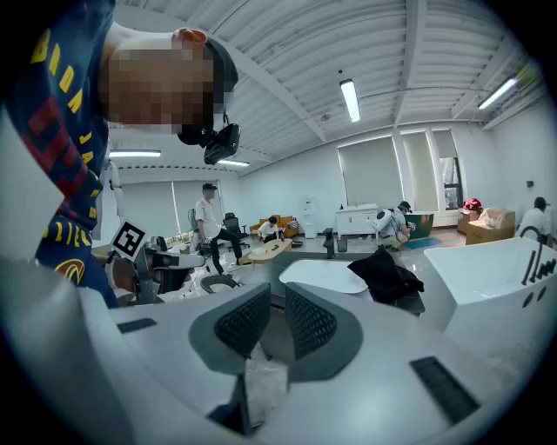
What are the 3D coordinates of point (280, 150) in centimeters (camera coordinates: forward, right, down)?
(394.4, 5.8, -218.8)

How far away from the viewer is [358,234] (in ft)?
9.70

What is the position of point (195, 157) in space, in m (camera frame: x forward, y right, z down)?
(3.208, -2.405, -1.758)

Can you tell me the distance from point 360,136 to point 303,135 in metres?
1.60

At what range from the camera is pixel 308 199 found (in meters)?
3.87

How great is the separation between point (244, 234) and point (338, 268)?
3.98 meters

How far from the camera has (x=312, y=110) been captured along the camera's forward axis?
212.4 centimetres

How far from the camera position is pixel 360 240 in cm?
285.0

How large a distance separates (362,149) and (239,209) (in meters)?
4.86

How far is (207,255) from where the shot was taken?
338.5cm

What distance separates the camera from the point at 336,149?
3.32m

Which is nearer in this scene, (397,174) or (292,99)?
(292,99)

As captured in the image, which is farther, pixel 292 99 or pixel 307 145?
pixel 307 145

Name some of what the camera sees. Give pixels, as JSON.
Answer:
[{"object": "black bag", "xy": [387, 275]}]

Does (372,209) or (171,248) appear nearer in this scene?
(372,209)

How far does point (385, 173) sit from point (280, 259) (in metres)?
3.66

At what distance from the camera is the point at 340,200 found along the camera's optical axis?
352.8 cm

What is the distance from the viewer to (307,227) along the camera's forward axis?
393.6 centimetres
